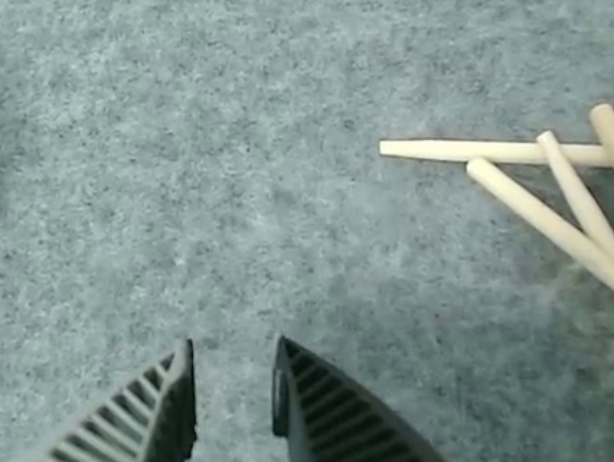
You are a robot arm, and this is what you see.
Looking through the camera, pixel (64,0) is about 21.4 centimeters away.
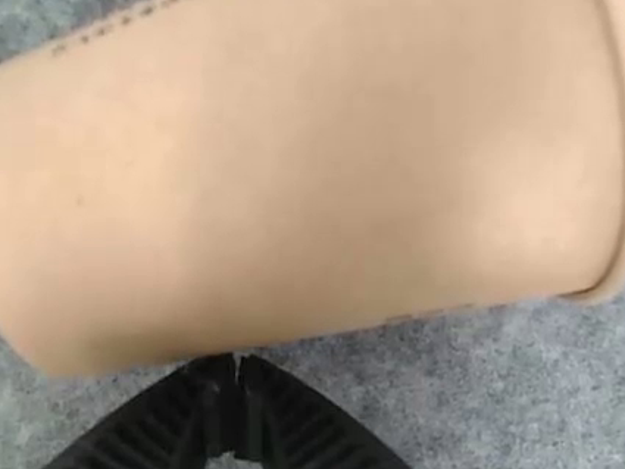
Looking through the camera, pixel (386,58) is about 8.2 centimeters away.
